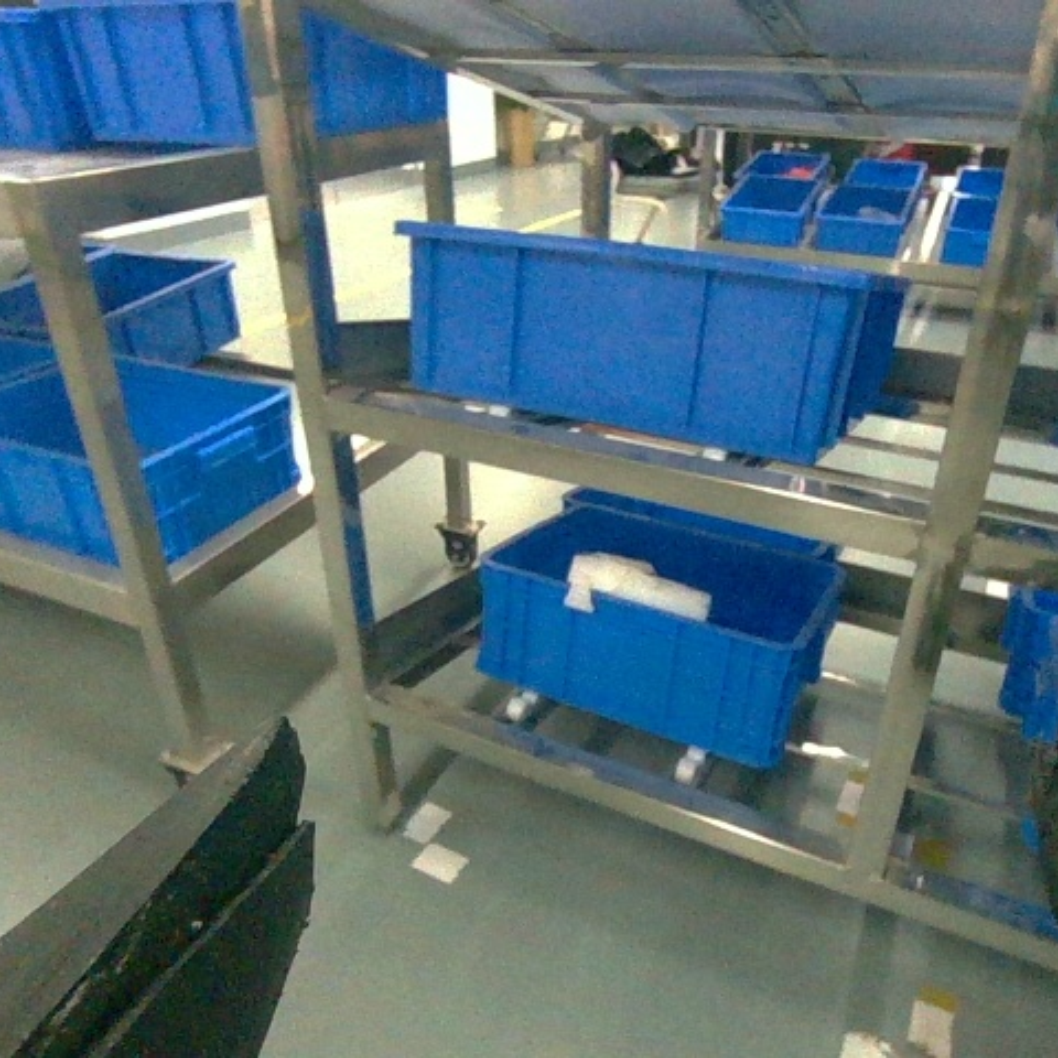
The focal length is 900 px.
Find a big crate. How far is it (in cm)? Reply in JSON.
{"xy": [719, 351], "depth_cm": 81.9}
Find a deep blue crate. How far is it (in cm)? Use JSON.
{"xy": [715, 684], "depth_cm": 106.2}
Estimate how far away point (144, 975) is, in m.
0.07
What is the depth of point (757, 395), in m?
0.82
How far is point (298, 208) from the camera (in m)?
0.87
